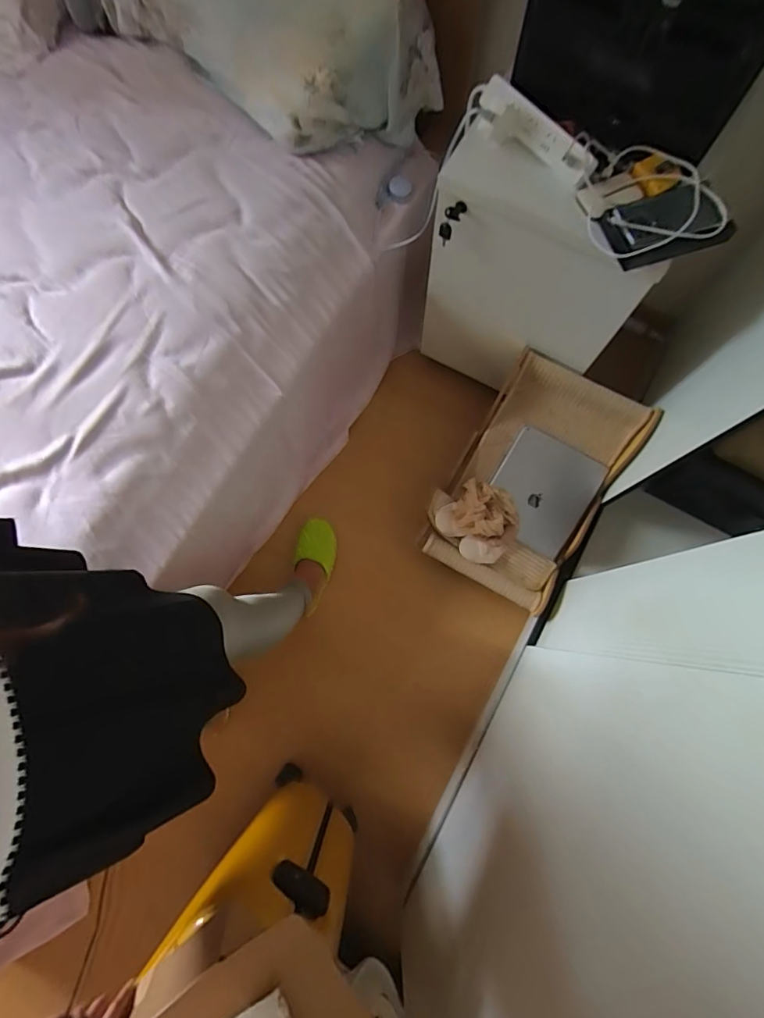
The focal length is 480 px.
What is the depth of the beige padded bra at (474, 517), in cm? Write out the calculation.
Endpoints: (434, 498), (498, 560)
Real size ≈ 20.7 cm
Apparent size = √((498 - 434)² + (560 - 498)²) = 89 px
Depth = focal length × real size / apparent size = 480 × 20.7 / 89 = 111.6 cm
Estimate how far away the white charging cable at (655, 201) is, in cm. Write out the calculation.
Endpoints: (576, 201), (723, 201)
Real size ≈ 22.5 cm
Apparent size = 723 - 576 = 147 px
Depth = focal length × real size / apparent size = 480 × 22.5 / 147 = 73.5 cm
